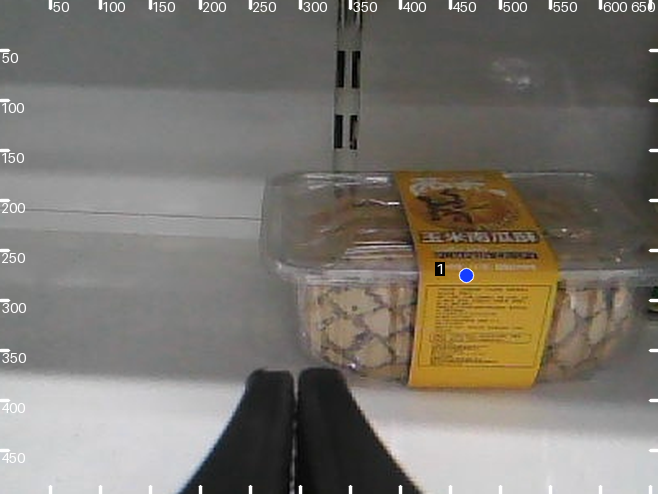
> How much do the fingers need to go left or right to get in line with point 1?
right: 9.3 cm
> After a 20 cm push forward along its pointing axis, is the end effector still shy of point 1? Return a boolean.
true
